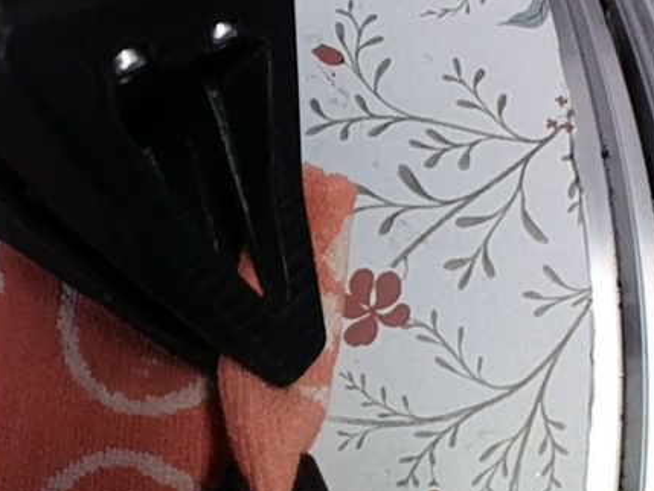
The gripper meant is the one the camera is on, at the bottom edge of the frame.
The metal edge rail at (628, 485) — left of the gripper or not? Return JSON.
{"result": false}
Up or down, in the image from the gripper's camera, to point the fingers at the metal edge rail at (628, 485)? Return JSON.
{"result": "down"}
